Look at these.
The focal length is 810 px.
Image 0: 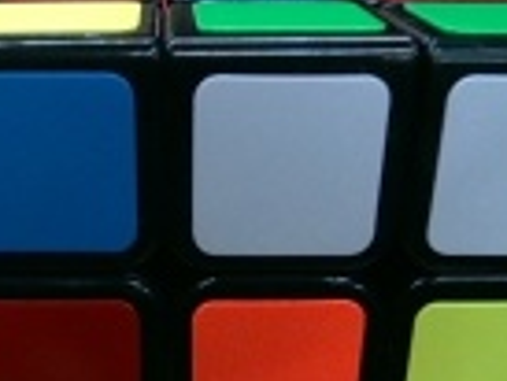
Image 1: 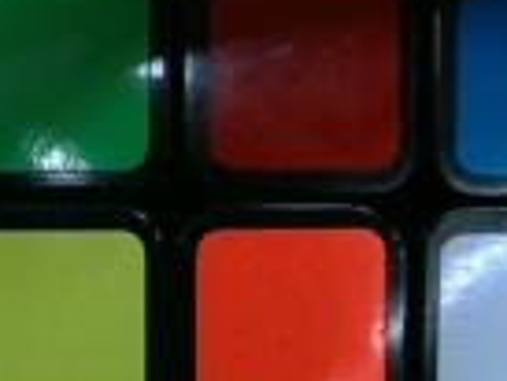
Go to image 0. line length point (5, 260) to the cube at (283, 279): 2.4 cm
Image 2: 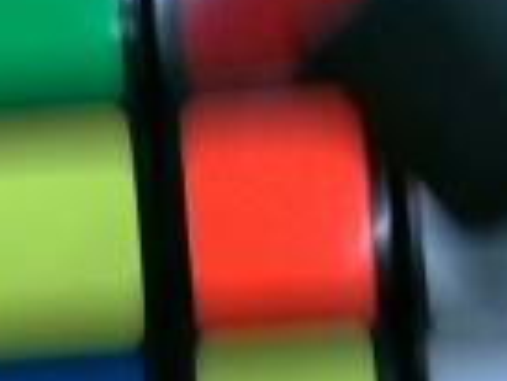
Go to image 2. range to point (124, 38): 6.7 cm
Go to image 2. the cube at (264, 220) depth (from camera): 6.5 cm
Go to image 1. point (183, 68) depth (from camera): 6.7 cm
